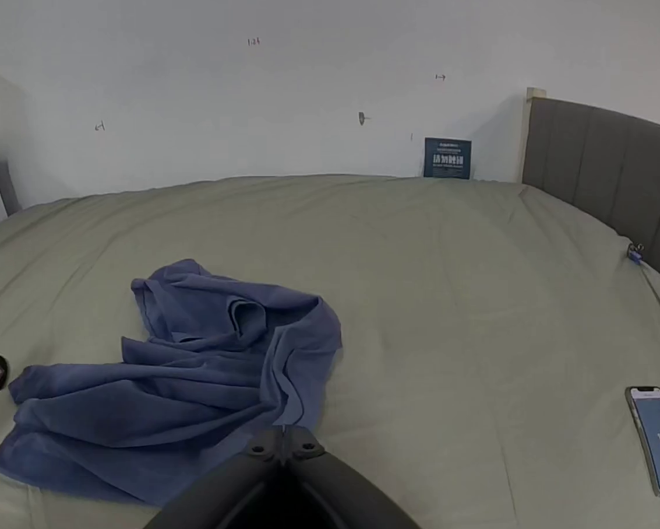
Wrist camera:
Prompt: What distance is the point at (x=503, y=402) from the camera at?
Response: 295 mm.

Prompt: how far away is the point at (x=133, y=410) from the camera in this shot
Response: 226 mm.

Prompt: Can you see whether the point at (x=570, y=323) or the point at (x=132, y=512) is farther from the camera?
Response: The point at (x=570, y=323).

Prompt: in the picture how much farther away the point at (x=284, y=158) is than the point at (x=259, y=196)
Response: 267 mm.

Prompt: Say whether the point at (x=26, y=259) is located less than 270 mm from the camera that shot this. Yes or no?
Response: No.

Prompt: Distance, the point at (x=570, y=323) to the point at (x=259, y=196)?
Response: 749 mm.

